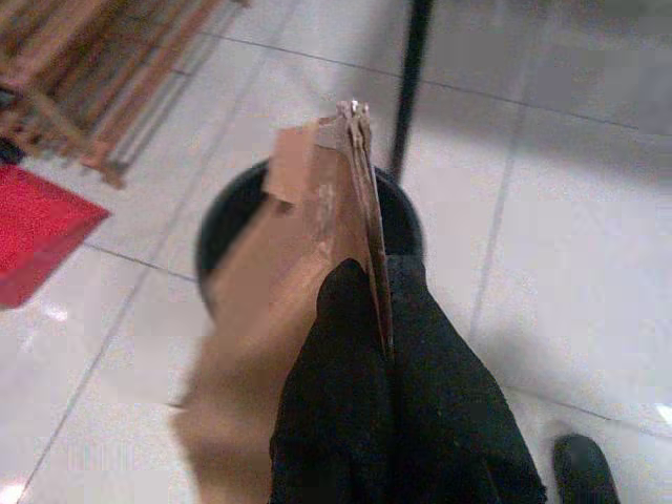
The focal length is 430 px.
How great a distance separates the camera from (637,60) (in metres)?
0.869

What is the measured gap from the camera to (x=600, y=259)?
0.705 meters

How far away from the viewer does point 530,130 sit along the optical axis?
81.3cm

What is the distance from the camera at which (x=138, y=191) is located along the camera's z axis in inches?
30.71

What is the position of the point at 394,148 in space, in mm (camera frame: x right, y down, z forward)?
(84, -158, 665)

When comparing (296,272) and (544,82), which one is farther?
(544,82)

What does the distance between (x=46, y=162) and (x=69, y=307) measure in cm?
30.1

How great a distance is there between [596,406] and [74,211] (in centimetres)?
90.2

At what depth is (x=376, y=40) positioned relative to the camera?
0.895 m

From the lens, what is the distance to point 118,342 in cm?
68.0

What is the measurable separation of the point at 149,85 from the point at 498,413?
934mm

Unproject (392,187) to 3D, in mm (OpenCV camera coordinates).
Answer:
(59, -71, 487)

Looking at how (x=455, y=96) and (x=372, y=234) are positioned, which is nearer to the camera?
(x=372, y=234)

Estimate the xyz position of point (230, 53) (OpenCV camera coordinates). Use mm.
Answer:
(-229, -412, 894)

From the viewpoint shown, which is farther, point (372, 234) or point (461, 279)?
point (461, 279)

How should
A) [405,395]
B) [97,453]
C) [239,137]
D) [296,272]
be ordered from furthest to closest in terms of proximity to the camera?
[239,137] > [97,453] > [296,272] > [405,395]

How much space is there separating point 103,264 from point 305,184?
27.88 inches

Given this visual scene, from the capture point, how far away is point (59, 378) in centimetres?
66.3

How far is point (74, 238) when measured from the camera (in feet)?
2.426

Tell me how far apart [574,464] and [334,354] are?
66.4 cm

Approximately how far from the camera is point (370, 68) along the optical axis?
867 mm

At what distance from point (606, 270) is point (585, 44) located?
499 millimetres

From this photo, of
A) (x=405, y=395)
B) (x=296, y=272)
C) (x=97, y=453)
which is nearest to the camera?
(x=405, y=395)
